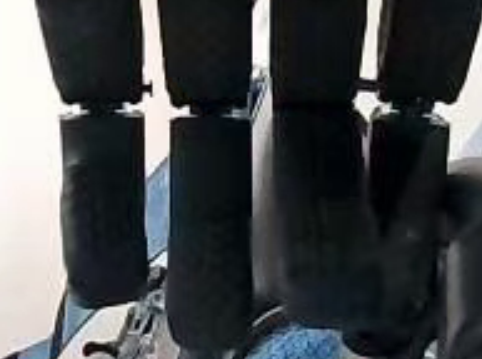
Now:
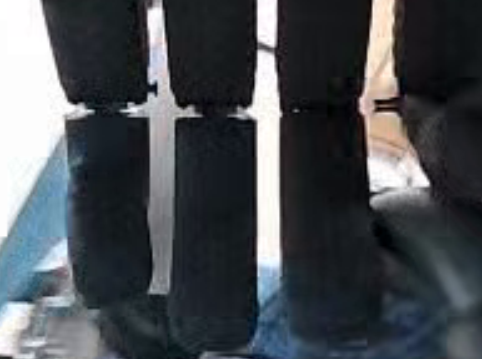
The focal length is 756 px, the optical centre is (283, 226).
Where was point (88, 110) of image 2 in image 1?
on the gripper
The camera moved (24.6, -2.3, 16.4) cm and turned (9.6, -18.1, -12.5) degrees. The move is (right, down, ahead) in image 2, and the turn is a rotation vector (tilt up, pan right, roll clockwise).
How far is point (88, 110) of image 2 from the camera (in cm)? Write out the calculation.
Match in image 1: it moves with the camera, so can't triangulate
Depth by eye ~ 12.8 cm
